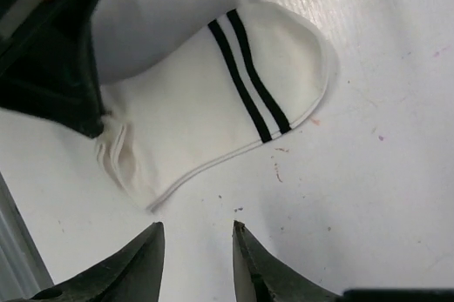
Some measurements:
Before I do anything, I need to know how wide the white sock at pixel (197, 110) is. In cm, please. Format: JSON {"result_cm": 8.2}
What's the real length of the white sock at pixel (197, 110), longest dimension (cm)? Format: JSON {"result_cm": 17.5}
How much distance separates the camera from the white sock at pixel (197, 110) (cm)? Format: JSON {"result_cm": 23.7}
